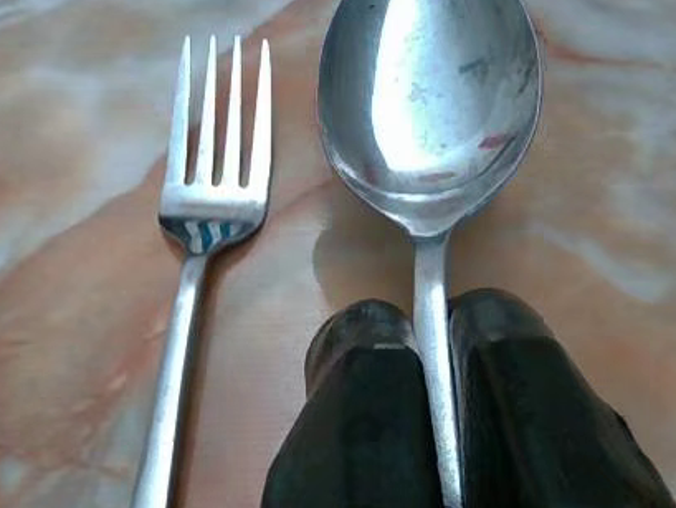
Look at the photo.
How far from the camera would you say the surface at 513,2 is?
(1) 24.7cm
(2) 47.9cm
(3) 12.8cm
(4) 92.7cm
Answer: 3
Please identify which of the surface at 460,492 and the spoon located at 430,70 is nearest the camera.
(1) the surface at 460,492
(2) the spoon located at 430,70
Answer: 1
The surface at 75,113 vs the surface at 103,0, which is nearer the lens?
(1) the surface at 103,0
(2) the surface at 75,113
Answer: 2
